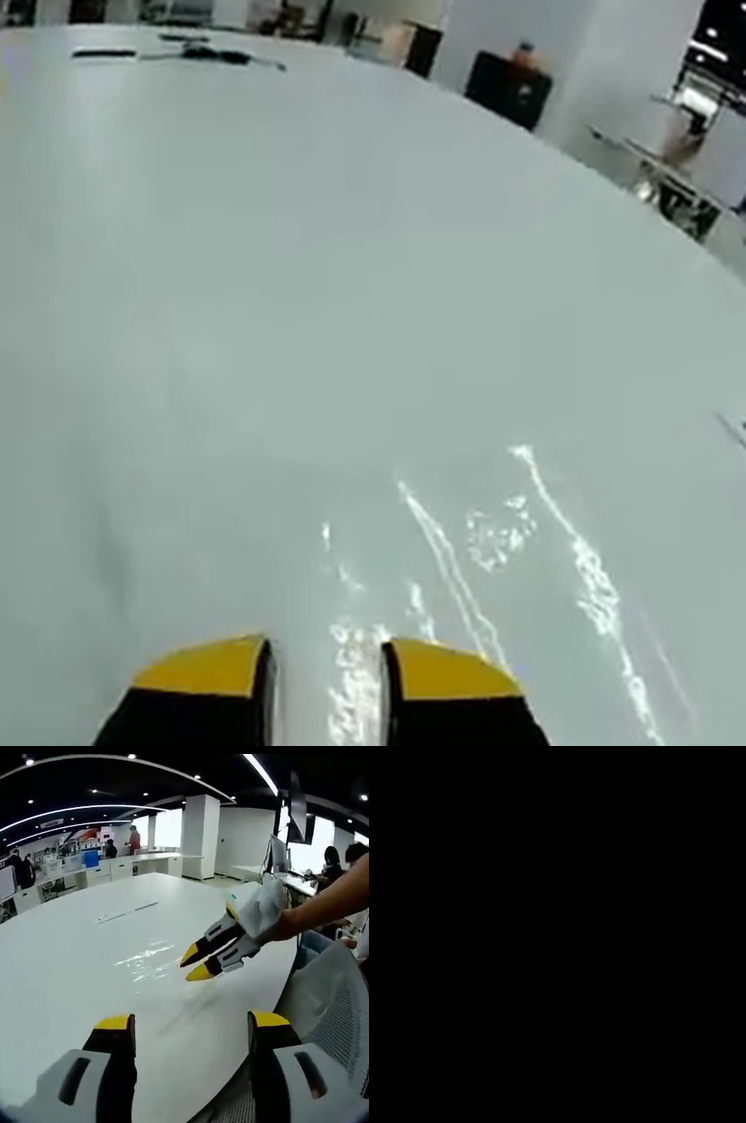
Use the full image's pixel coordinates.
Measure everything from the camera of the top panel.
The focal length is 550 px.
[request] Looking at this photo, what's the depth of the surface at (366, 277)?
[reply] Maybe 38.4 centimetres.
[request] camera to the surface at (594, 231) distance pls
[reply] Close to 68.9 centimetres.
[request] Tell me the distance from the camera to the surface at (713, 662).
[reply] Roughly 21.0 centimetres from the viewpoint.
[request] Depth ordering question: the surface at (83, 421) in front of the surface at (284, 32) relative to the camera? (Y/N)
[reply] Y
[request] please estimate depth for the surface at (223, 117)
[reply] Maybe 62.1 centimetres.
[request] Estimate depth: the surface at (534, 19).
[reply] That's 205.0 centimetres.
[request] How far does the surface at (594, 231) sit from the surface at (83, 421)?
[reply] Roughly 67.2 centimetres.
